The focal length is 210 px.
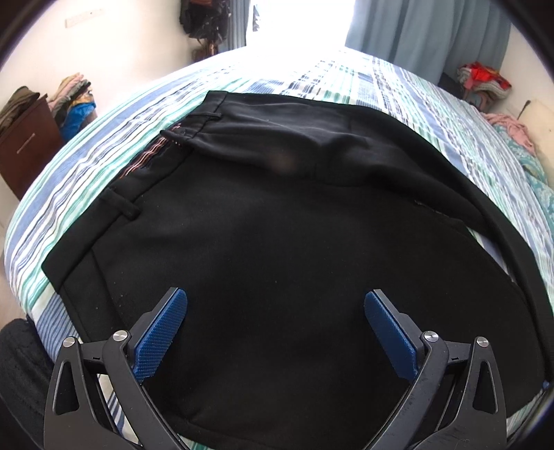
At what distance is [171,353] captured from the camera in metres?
0.093

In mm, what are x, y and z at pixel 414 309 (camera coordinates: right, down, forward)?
(96, 56, 117)

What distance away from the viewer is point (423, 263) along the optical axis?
0.448ft

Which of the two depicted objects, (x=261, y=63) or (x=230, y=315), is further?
(x=261, y=63)

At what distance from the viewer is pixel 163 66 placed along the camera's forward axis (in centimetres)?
142.2

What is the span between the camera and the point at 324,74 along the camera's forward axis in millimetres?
447

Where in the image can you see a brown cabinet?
(24, 142)

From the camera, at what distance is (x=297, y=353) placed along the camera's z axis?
0.331 ft

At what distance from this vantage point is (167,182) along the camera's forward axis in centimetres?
17.0

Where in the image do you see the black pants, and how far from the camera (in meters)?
(277, 225), 0.148 meters

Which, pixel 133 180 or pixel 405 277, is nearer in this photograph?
pixel 405 277

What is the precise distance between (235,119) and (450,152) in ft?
1.381

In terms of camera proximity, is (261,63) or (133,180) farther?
(261,63)

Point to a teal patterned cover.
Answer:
[529, 170]

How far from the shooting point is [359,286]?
0.126m

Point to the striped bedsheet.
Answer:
[86,180]

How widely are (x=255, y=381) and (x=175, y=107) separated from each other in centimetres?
36.7

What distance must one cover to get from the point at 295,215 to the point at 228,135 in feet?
0.373

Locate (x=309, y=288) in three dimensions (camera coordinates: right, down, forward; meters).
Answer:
(0.020, 0.036, 0.124)

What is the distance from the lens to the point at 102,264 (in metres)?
0.117

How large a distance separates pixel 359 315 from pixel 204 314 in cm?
9.1
